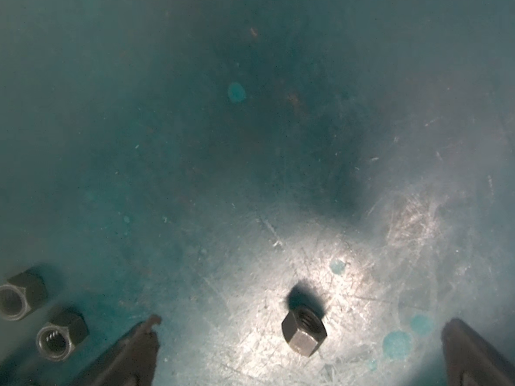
### Quick one: tapping the black nut at pixel [60, 336] to move it nearer the dark nut at pixel [304, 332]. left or right side, as seen in the image?
Left.

### If the dark nut at pixel [304, 332] and the black nut at pixel [60, 336] were both pushed rightward across the camera's view, which of the dark nut at pixel [304, 332] or the black nut at pixel [60, 336] would be in the lead?
The dark nut.

